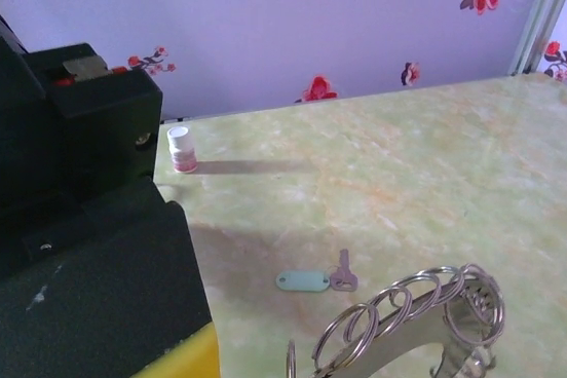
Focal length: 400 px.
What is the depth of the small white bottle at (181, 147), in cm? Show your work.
Physical span: about 5.5 cm
Edge pixels: (177, 126), (186, 171)
Apparent span = sqrt((186 - 177)^2 + (171 - 126)^2) = 46 px
Distance = focal length * physical span / apparent span = 400 * 5.5 / 46 = 47.8 cm
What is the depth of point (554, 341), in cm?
31.5
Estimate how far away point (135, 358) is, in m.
0.087
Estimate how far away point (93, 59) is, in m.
0.095
